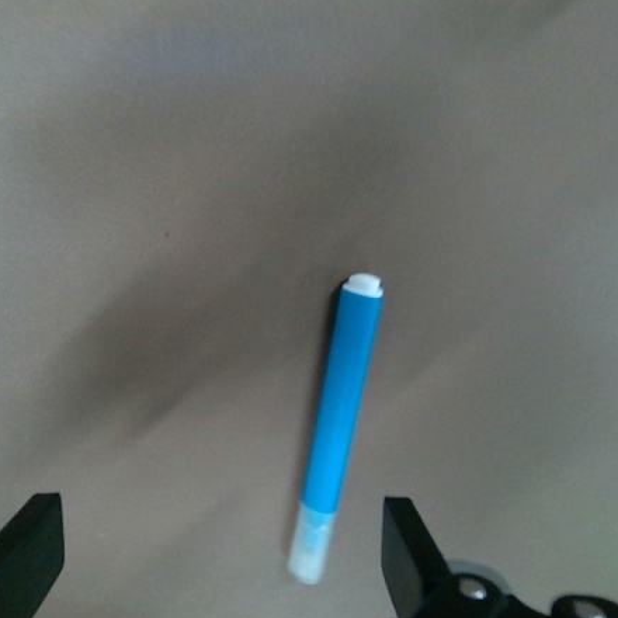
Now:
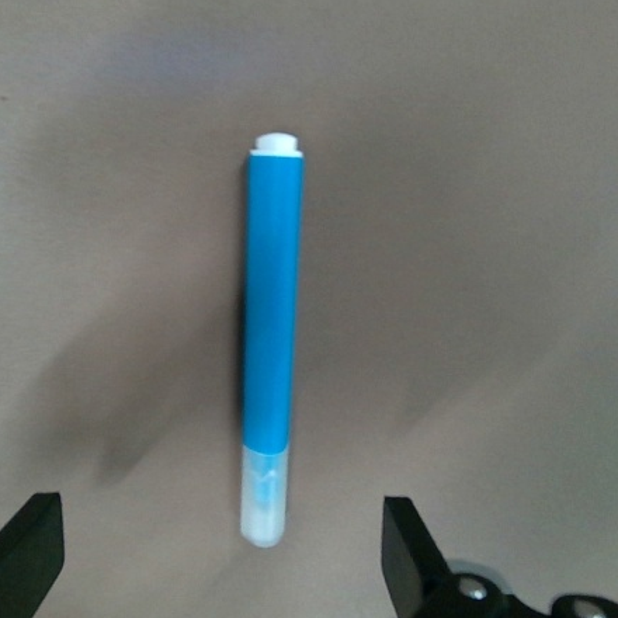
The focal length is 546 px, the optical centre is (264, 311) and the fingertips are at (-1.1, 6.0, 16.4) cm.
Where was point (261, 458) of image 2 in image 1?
[316, 515]
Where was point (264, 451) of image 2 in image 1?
[319, 510]
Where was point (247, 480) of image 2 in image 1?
[300, 530]
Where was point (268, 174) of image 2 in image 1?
[357, 309]
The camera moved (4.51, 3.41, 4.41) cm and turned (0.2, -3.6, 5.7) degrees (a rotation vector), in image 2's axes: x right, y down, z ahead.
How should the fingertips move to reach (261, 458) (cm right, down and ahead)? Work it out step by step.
Match in image 1: (316, 515)
Lens distortion: small
With the camera's turn undone = (316, 515) rotated by (-0.2, 3.6, -5.7) degrees = (371, 511)
Shift in x = 371 - 261 = 110 px
Pixels from centre = 371 - 264 = 107 px
Depth = (focal length · move right - pixels from centre · move ahead) / shift = (546 · 4.51 - 107 · 4.41) / 110 = (2462.46 - 471.87) / 110 = 1990.59 / 110 = 18.1 cm
Right of the camera = (x - centre x) · depth / focal length = (261 - 264) · 18.1 / 546 = -0.1 cm
Down from the camera = (y - centre y) · depth / focal length = (458 - 311) · 18.1 / 546 = 4.9 cm
From the fingertips = (right, down, depth) - fingertips = (-0.1, 4.9, 18.1) - (-1.1, 6.0, 16.4) = (1.0, -1.1, 1.7) cm
Between the fingers? no
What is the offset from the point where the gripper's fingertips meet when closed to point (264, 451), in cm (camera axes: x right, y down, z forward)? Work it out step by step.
Match in image 1: (319, 510)
Lens distortion: small
With the camera's turn undone = (319, 510) rotated by (-0.2, 3.6, -5.7) degrees = (374, 506)
Shift in x = 374 - 264 = 110 px
Pixels from centre = 374 - 264 = 110 px
Depth = (focal length · move right - pixels from centre · move ahead) / shift = (546 · 4.51 - 110 · 4.41) / 110 = (2462.46 - 485.1) / 110 = 1977.36 / 110 = 18.0 cm
Right of the camera = (x - centre x) · depth / focal length = (264 - 264) · 18.0 / 546 = 0.0 cm
Down from the camera = (y - centre y) · depth / focal length = (451 - 311) · 18.0 / 546 = 4.6 cm
From the fingertips = (right, down, depth) - fingertips = (0.0, 4.6, 18.0) - (-1.1, 6.0, 16.4) = (1.1, -1.4, 1.6) cm
Between the fingers? no
